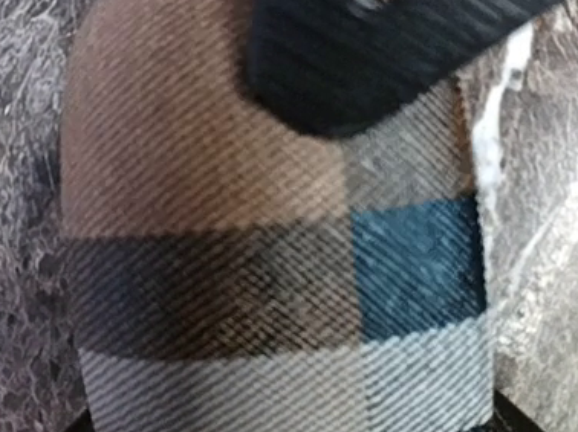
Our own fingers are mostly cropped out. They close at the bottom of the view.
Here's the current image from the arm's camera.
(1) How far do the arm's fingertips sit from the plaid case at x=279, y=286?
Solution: 4 cm
